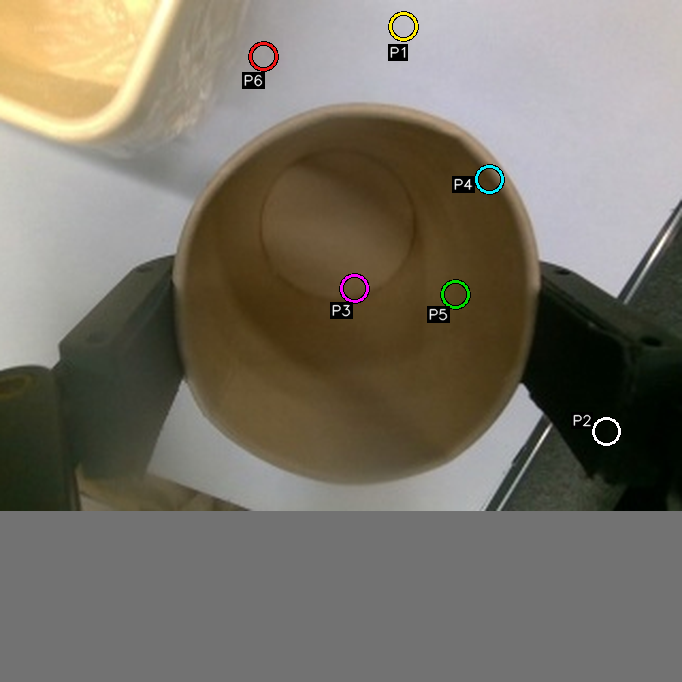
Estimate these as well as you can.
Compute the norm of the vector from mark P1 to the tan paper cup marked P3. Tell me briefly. Around 0.216 m, point to point.
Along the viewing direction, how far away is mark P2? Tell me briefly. That's 0.077 m.
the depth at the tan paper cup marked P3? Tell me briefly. Estimated at 0.179 m.
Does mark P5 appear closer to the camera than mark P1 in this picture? yes
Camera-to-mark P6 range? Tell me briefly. Around 0.306 m.
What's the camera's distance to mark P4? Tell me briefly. Roughly 0.084 m from the viewpoint.
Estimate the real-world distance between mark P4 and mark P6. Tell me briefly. About 0.264 m, straight-line.
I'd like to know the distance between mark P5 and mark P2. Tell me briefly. Roughly 0.059 m.
